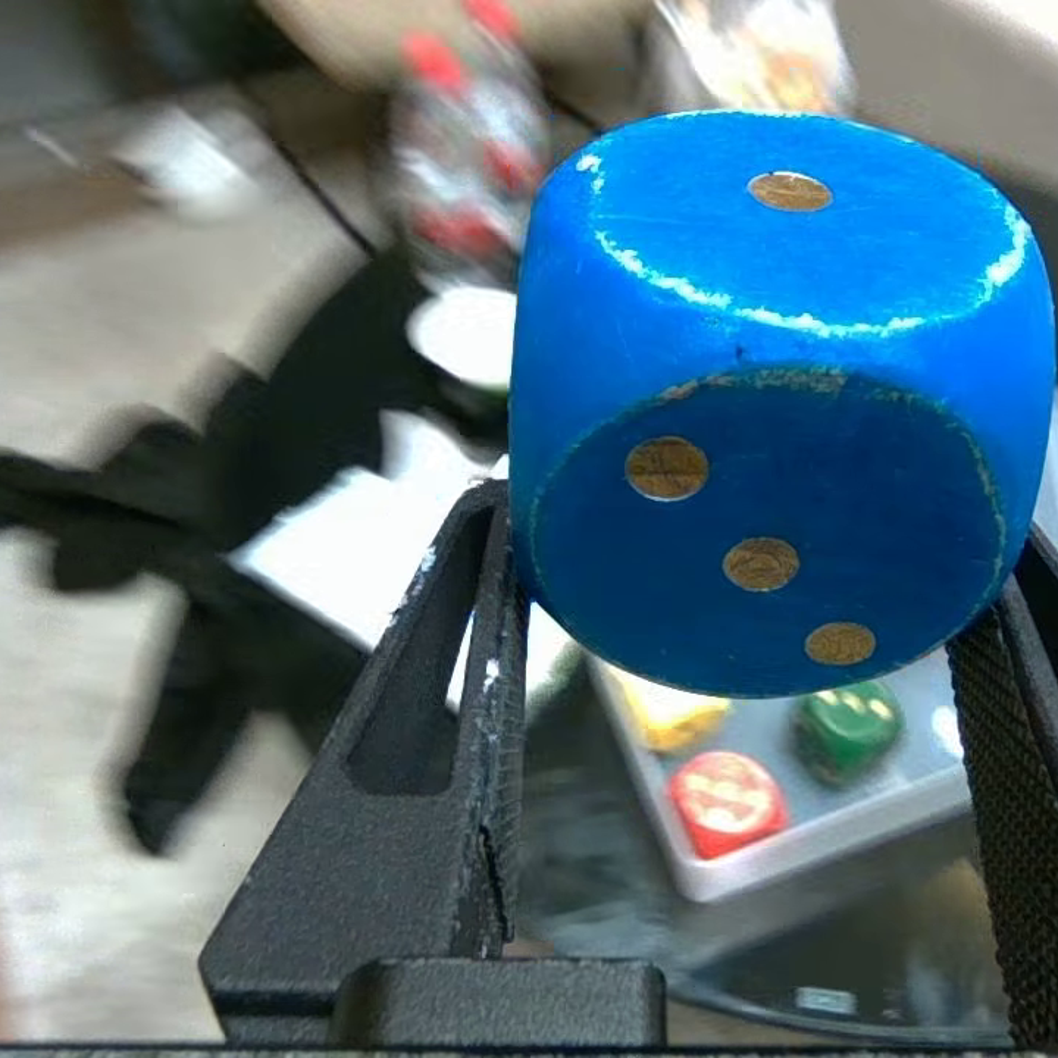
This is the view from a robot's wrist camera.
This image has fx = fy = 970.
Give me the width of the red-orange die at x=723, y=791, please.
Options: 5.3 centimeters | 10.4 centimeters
5.3 centimeters
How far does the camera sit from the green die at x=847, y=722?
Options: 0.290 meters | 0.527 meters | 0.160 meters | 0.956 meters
0.527 meters
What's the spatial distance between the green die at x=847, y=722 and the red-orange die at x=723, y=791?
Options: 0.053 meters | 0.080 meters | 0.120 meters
0.080 meters
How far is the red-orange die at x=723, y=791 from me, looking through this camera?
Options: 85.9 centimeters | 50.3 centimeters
50.3 centimeters
